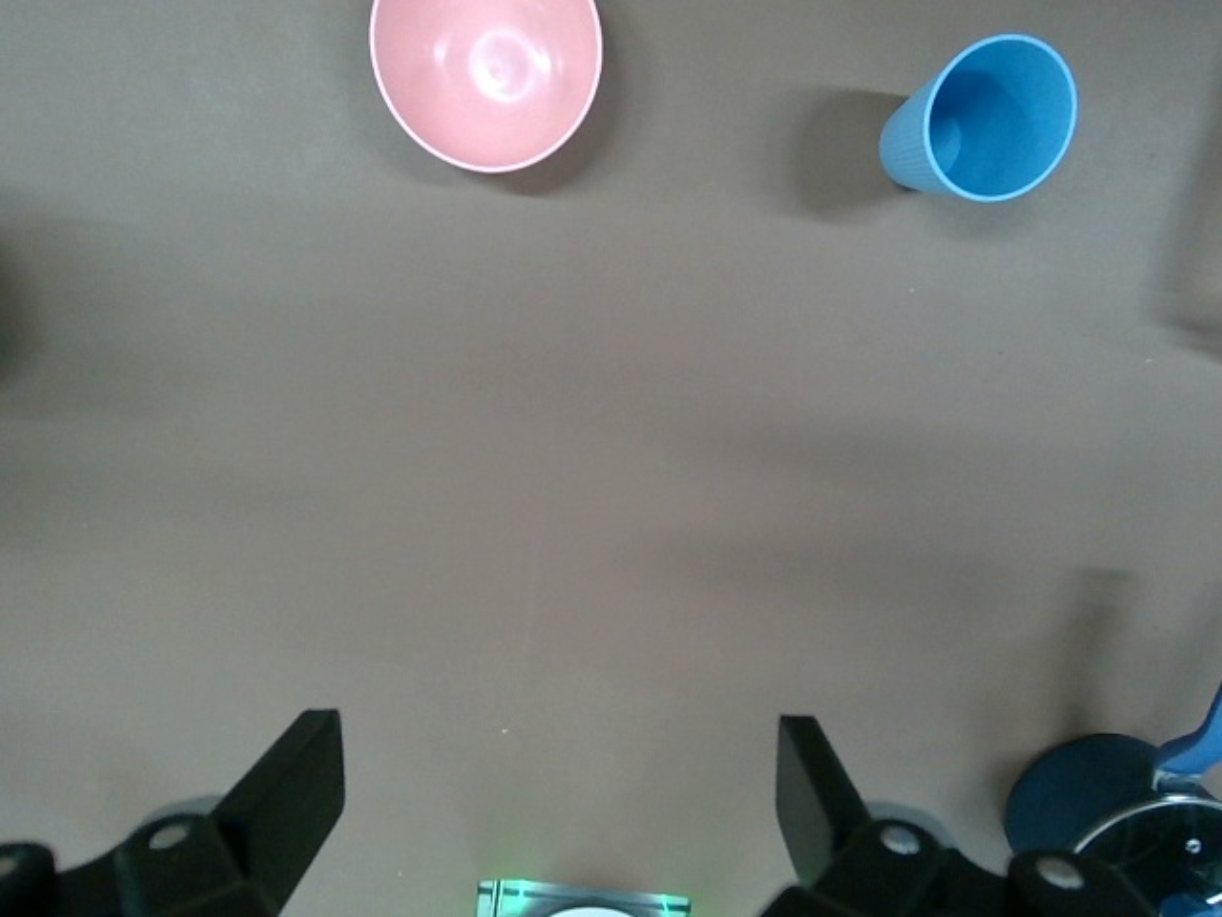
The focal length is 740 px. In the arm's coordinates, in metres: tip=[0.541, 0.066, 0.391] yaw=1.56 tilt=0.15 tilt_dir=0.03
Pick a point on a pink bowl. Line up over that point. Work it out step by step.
Pink bowl: pixel (489, 81)
Spot straight below the gripper: (591, 404)
Gap right in the picture ≈ -0.059 m
Gap up in the picture ≈ 0.213 m
Picture right, in the arm's axes = (cos(yaw), sin(yaw)) = (cos(1.56), sin(1.56)) = (0.011, 1.000)
Picture up, in the arm's axes = (-sin(yaw), cos(yaw)) = (-1.000, 0.011)
Move = gap right × picture right + gap up × picture up = -0.059 × (0.011, 1.000) + 0.213 × (-1.000, 0.011) = (-0.214, -0.057) m
New position = tip + move = (0.541, 0.066) + (-0.214, -0.057) = (0.327, 0.009) m
Distance to move = √((-0.214)² + (-0.057)²) = 0.221 m
Lined up already (within 0.02 m)? 0.221 ≥ 0.02, so no
